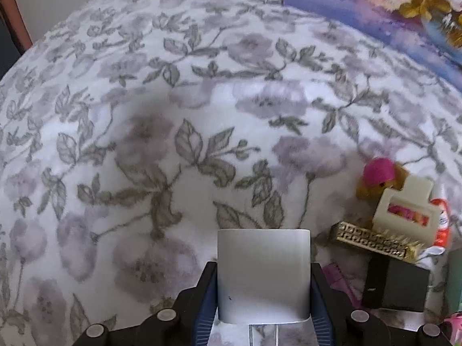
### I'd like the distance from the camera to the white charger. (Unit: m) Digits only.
0.098

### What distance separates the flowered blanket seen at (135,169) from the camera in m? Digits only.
0.202

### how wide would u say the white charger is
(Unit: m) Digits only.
0.039

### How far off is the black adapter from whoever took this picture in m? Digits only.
0.157

